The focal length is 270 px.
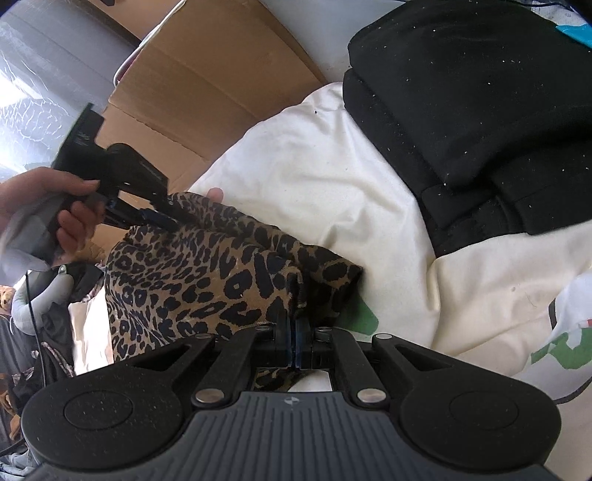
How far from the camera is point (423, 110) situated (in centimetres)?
15.1

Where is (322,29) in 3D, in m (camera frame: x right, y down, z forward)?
(0.036, -0.274, 0.255)

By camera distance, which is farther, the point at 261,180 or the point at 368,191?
the point at 261,180

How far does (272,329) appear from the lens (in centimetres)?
10.1

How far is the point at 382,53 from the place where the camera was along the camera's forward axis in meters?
0.191

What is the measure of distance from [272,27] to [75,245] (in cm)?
31.7

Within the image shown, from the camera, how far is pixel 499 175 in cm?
10.9

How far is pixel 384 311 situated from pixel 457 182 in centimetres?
8.3

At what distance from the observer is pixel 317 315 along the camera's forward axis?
16.6cm

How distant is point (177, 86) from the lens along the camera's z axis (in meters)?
0.290

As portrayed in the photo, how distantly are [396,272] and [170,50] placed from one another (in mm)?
337

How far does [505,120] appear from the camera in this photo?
0.103 metres

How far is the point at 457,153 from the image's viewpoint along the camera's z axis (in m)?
0.123

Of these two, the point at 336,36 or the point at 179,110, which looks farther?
the point at 179,110

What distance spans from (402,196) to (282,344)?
0.403 ft

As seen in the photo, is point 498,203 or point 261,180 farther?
point 261,180

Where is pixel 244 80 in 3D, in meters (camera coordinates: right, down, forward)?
(-0.064, -0.221, 0.302)

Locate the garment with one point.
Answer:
(192, 281)
